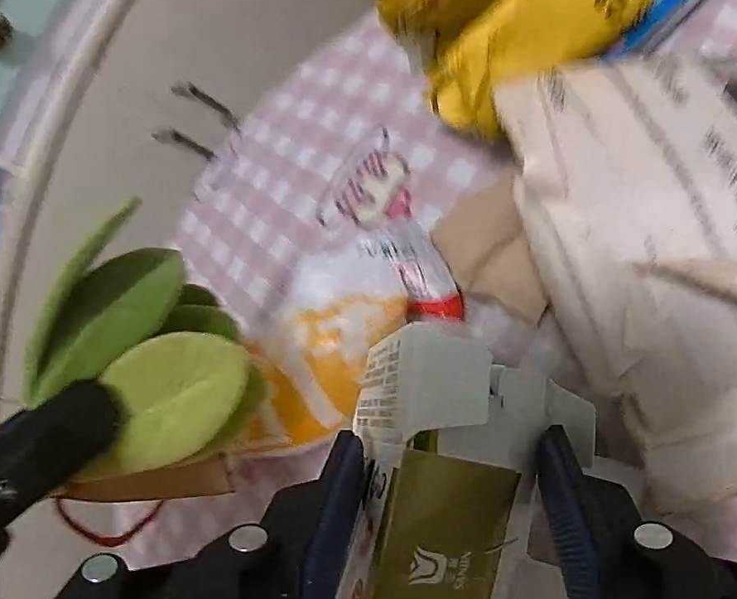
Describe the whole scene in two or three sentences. A black gripper reaches over a pink-and-white checked surface and has its jaws on either side of an open white and olive-green carton. Around it are an orange-and-white plastic wrapper, a crumpled pale paper item with dark printing, and a yellow package. Green, soft-looking leaf shapes stick out on the left.
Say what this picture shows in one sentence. It shows a close view of a gripper around an open carton among wrappers and packaging on a checked surface.
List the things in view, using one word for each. Gripper, carton, wrapper, paper, package, leaves, tablecloth
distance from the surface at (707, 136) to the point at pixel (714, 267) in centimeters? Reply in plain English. Roughly 4.8 cm in a straight line.
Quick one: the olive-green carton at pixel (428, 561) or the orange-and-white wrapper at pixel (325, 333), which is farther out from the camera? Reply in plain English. The orange-and-white wrapper is farther.
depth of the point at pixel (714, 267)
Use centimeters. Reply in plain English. Its depth is about 11.1 cm.
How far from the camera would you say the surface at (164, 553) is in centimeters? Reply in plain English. It's 26.9 cm away.
